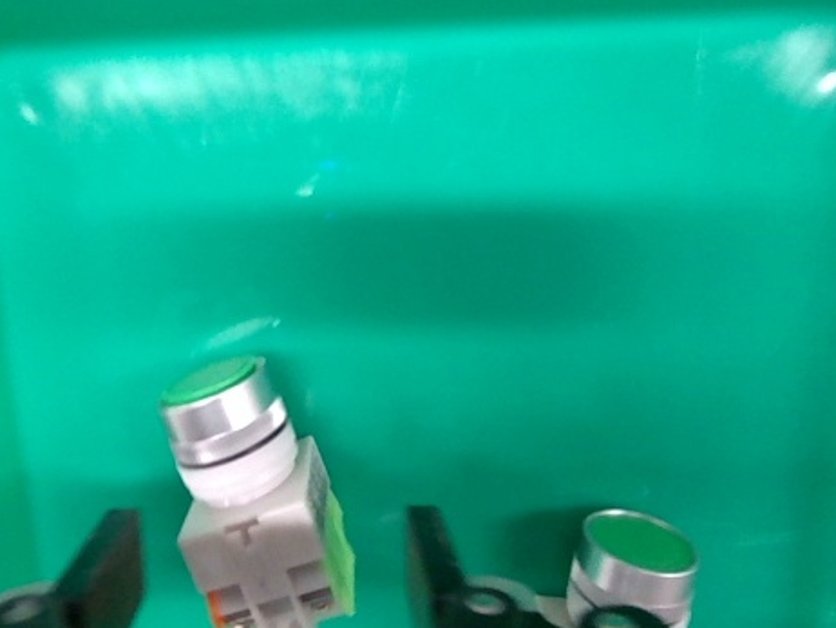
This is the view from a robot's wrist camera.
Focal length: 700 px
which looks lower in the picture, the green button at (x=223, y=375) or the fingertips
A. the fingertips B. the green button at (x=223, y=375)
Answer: A. the fingertips
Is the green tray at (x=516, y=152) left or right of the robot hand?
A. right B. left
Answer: A. right
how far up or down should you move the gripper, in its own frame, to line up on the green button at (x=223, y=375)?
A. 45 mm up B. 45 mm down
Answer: A. 45 mm up
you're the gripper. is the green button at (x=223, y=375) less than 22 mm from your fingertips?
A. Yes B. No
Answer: B. No
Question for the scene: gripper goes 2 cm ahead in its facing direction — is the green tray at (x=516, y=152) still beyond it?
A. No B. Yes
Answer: A. No
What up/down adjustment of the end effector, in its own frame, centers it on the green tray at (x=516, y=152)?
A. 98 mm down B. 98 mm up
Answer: B. 98 mm up
